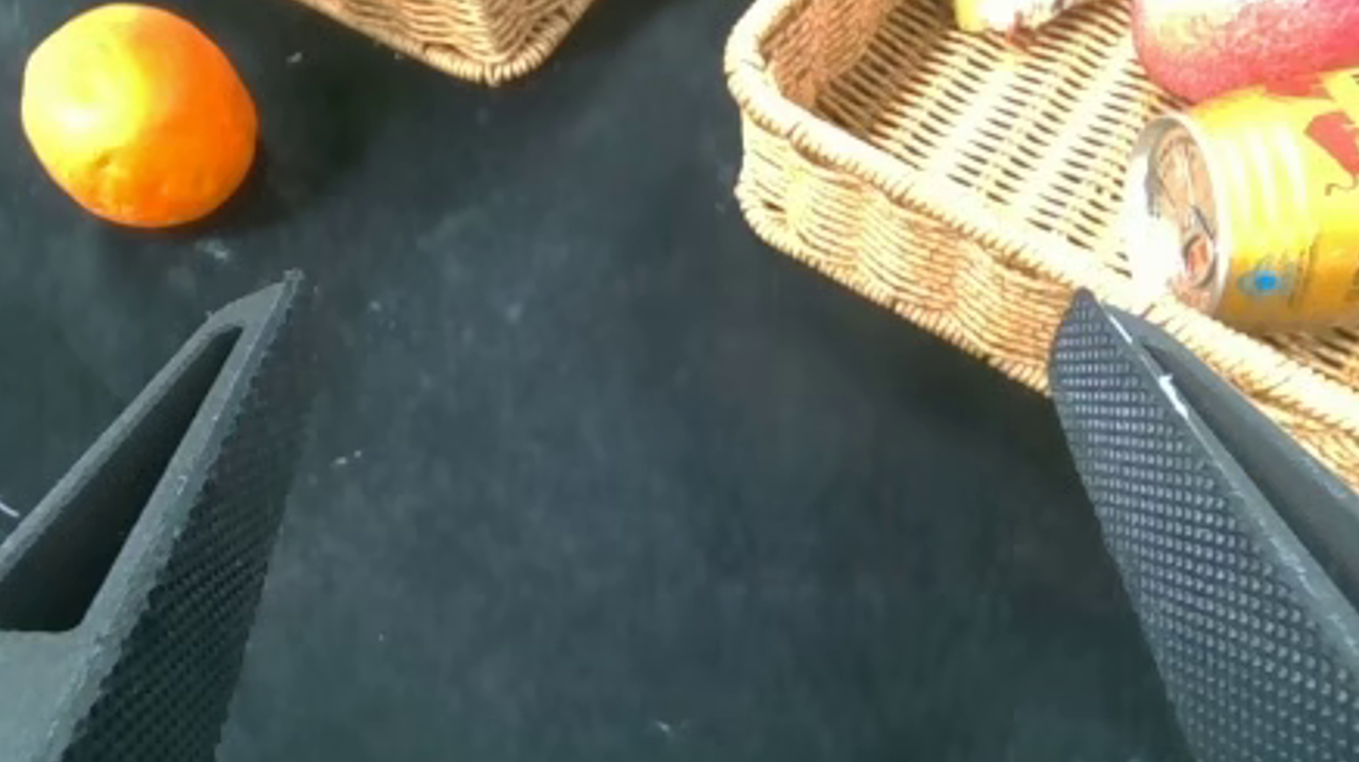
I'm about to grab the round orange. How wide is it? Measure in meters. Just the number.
0.070
